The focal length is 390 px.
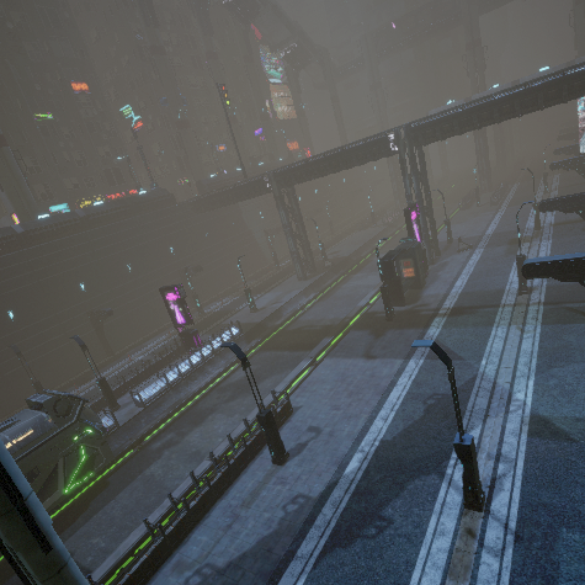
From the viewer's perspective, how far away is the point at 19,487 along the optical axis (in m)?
7.26

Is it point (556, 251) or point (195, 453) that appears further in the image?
point (556, 251)

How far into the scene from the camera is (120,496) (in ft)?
61.2

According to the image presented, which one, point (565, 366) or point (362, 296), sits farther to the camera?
point (362, 296)

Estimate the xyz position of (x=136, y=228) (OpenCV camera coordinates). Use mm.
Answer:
(-16842, -6742, 42273)

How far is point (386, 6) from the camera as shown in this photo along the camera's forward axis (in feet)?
265

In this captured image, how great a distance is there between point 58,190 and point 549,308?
49892 mm

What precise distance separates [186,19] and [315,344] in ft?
209

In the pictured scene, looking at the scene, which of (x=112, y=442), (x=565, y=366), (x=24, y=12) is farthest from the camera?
(x=24, y=12)

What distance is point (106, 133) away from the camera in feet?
169

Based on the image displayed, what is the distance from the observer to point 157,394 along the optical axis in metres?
26.0

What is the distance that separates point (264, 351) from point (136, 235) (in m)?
21.3

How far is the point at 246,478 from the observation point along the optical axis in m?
15.9

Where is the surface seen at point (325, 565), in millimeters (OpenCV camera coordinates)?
(994, 8237, 11305)

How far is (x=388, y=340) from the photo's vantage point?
80.5ft

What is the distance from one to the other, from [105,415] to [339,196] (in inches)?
2623

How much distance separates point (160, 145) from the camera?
60749 millimetres

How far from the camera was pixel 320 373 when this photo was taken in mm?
22846

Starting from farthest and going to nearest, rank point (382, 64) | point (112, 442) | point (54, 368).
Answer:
point (382, 64) > point (54, 368) > point (112, 442)

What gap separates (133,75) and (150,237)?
2972 cm

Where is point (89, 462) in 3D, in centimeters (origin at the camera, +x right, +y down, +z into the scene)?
(-1036, 868, 1907)

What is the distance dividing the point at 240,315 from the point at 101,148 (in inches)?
1205

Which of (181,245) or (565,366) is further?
(181,245)
